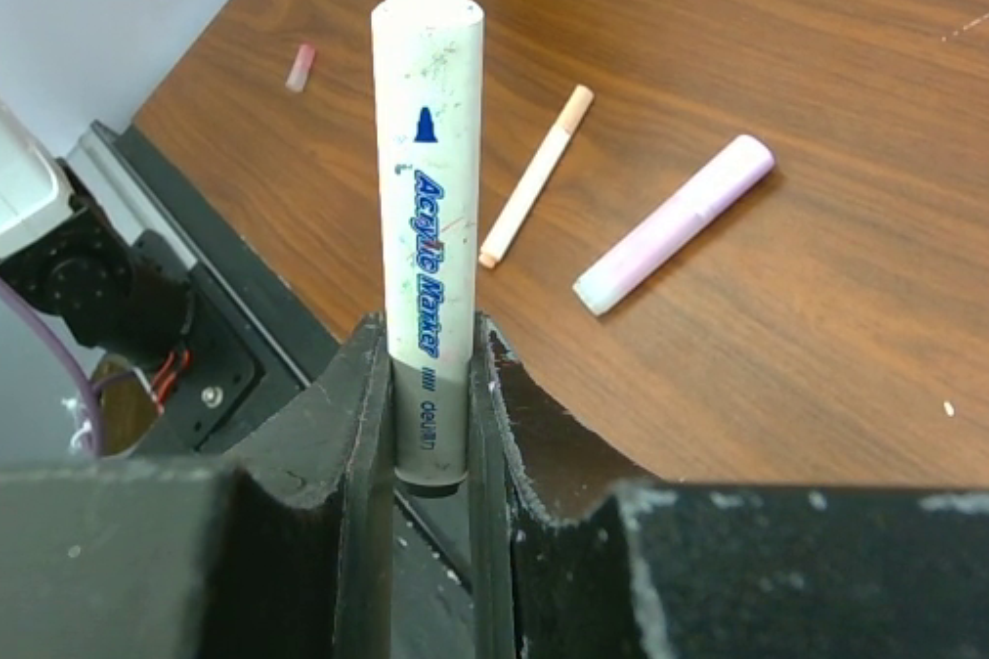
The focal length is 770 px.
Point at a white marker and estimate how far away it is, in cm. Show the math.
Pixel: (743, 161)
Opposite edges: (585, 301), (763, 145)
Span in the image = sqrt((763 - 585)^2 + (301 - 145)^2) = 237 px
Real span: about 11.6 cm
Depth = focal length * real span / span in the image = 770 * 11.6 / 237 = 37.7 cm
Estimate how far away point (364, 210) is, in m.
0.518
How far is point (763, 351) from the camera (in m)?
0.350
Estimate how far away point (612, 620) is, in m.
0.039
